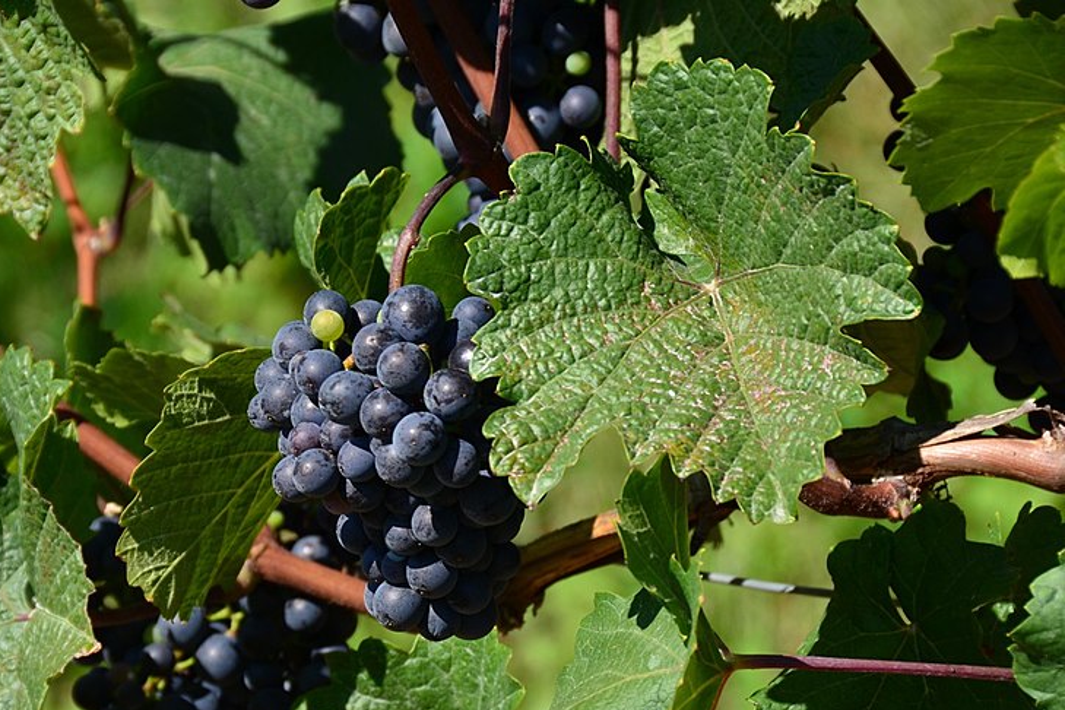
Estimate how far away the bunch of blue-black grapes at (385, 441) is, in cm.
169.4
